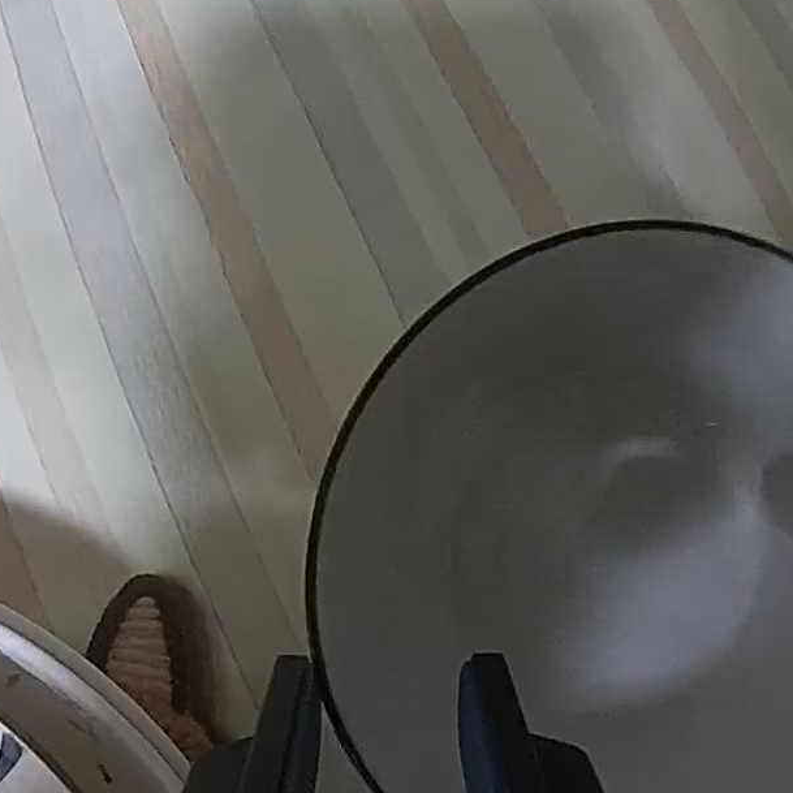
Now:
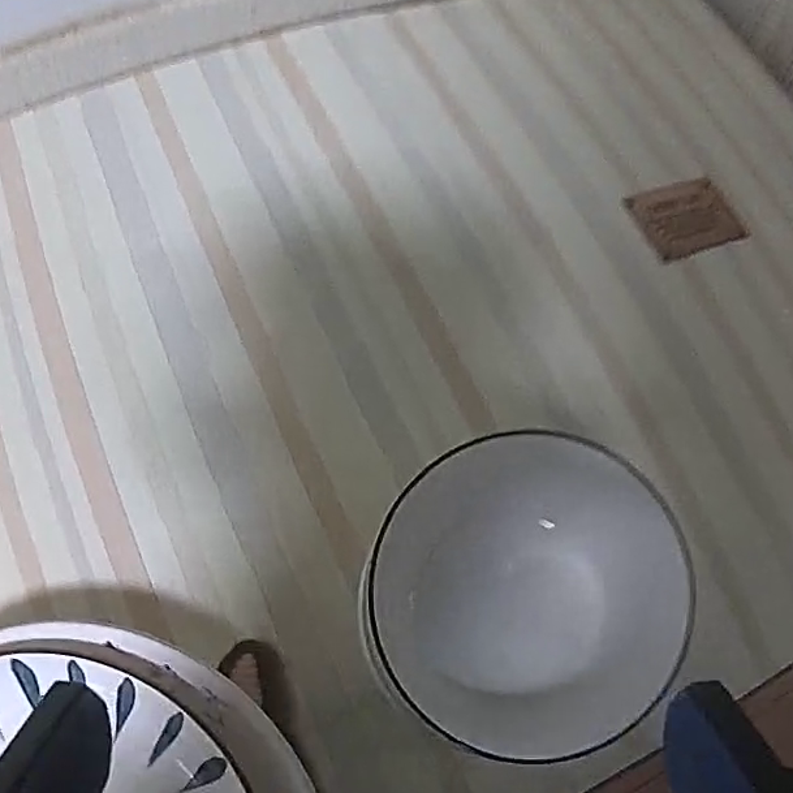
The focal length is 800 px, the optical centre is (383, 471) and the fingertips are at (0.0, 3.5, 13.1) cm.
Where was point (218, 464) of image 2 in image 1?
[108, 304]
